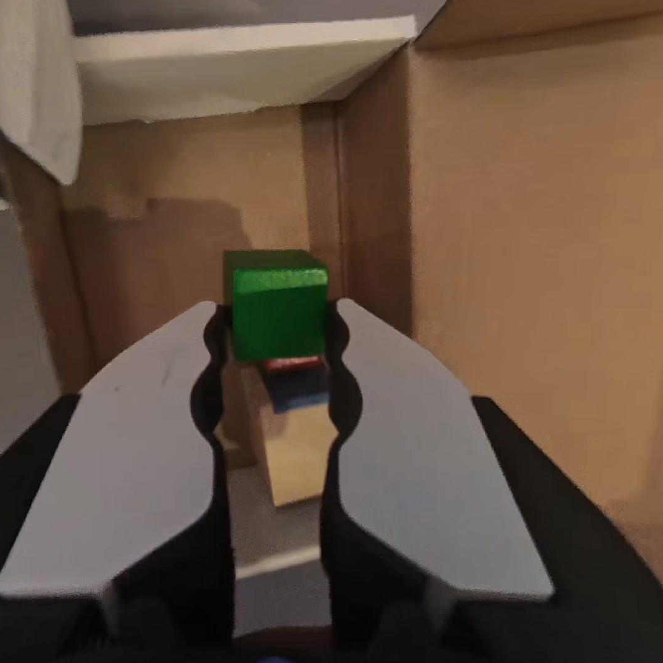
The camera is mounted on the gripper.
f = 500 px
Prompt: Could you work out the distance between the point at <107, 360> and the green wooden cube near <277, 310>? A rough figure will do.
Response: 3 inches

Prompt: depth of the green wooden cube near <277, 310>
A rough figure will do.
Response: 5 inches

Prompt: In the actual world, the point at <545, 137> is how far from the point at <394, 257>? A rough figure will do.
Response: 2 inches

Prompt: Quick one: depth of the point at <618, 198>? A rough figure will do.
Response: 6 inches

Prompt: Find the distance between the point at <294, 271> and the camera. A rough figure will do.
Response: 5 inches

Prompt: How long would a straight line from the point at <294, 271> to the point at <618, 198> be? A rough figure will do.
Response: 3 inches

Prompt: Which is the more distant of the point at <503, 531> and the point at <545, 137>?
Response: The point at <545, 137>

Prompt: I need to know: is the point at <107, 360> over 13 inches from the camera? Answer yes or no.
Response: No

